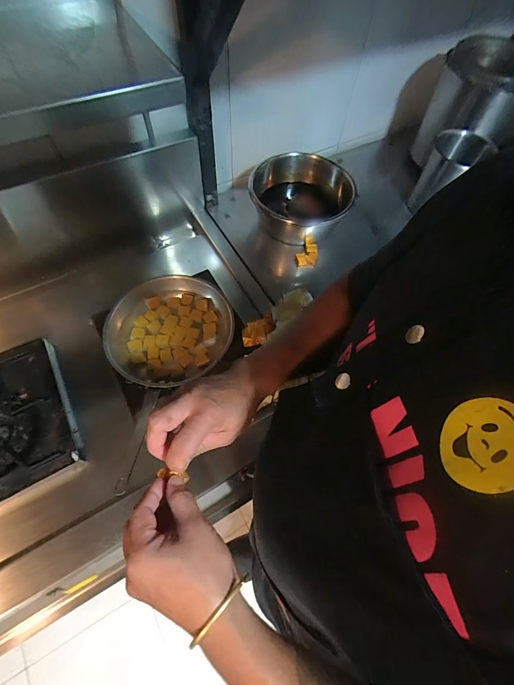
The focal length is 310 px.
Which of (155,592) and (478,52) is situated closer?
(155,592)

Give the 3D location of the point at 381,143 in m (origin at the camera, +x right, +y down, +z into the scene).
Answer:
(0.466, -0.748, 1.173)

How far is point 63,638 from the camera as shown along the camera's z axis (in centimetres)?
101.5

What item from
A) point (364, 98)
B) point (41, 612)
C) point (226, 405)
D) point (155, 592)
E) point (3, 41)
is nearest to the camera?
point (155, 592)

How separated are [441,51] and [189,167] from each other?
0.920 m

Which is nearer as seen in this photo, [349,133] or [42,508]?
[42,508]

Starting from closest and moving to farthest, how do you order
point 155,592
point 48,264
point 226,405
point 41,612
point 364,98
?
point 155,592
point 226,405
point 41,612
point 48,264
point 364,98

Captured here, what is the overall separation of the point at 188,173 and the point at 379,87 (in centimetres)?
71.1

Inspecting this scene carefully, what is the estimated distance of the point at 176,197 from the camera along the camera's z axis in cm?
85.4

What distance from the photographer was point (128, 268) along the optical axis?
0.863 meters

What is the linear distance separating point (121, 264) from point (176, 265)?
150 millimetres

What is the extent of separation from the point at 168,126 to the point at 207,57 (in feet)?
0.493

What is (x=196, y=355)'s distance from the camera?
0.662m

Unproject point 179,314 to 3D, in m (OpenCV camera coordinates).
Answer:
(-0.175, -0.063, 0.705)

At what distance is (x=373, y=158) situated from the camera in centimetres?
120.8

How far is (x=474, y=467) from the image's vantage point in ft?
0.545

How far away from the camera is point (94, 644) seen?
1025 millimetres

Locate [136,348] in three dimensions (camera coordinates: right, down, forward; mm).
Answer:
(-255, 14, 664)

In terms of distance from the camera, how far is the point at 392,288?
420mm

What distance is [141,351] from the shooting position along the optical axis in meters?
0.661

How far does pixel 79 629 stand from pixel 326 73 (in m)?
1.868

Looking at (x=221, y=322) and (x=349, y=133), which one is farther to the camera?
(x=349, y=133)

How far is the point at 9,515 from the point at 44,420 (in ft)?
0.547
